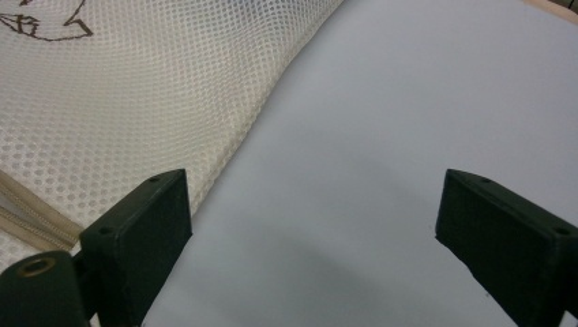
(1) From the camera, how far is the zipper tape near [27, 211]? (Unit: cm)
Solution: Its depth is about 11.7 centimetres.
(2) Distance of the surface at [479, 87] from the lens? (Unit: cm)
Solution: Approximately 21.9 centimetres.
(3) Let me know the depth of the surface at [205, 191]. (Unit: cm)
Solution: Roughly 13.8 centimetres from the viewpoint.
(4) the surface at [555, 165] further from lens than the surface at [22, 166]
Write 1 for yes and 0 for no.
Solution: 1
